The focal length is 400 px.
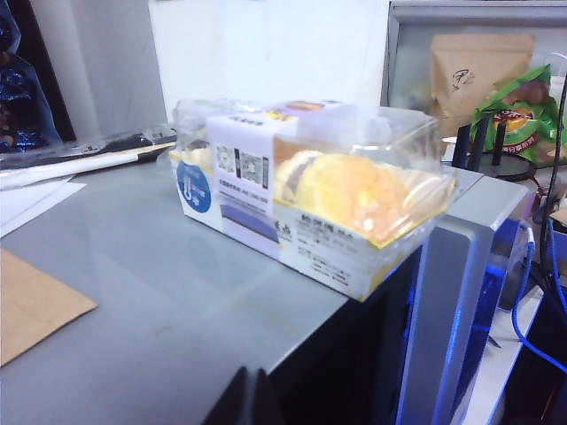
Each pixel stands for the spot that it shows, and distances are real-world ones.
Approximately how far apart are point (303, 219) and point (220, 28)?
46.6 cm

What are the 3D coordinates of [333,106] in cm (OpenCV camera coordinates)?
(1.9, -4.8, 18.2)

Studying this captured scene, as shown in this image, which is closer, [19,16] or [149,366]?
[149,366]

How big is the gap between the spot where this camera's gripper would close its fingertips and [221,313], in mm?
70

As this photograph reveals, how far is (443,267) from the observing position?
242 millimetres

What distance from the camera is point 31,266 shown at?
18.7 centimetres

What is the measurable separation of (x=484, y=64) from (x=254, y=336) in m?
0.923

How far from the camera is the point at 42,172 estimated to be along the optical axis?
26.9cm

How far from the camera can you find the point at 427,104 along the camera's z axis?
1084 mm

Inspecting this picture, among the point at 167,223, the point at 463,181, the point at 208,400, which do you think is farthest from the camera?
the point at 463,181

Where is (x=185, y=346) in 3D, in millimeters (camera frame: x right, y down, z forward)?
(-38, 48, 147)

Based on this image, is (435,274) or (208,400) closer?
(208,400)

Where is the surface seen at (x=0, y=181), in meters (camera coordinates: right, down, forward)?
(-0.186, -0.020, 0.258)

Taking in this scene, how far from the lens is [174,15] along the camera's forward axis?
0.487 meters

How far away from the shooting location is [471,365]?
0.309m

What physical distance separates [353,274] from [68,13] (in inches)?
24.10

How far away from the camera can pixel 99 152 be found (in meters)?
0.298

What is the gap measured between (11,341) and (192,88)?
0.448 meters

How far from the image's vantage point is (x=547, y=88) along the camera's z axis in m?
0.779

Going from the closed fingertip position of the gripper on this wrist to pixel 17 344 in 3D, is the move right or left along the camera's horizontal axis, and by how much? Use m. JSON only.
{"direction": "left", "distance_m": 0.089}

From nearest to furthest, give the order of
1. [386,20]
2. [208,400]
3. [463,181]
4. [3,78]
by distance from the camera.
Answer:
[208,400], [463,181], [3,78], [386,20]

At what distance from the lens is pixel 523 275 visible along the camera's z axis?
1.680 ft

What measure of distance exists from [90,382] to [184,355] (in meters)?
0.030

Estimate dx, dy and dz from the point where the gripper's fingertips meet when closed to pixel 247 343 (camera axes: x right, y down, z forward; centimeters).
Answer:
(-0.7, 1.0, 5.4)

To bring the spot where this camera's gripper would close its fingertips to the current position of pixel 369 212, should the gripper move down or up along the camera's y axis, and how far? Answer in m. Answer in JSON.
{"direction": "up", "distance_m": 0.038}

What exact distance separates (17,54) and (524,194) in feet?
1.654

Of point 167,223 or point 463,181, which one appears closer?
point 167,223
